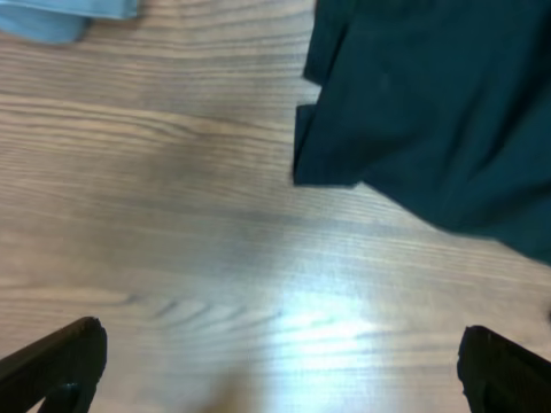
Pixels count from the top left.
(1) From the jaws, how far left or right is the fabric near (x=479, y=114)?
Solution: 150 millimetres to the right.
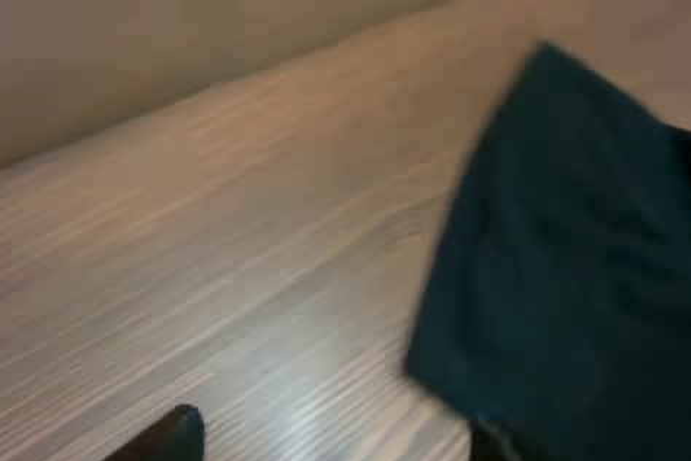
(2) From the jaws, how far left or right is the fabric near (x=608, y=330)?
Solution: 179 millimetres to the right.
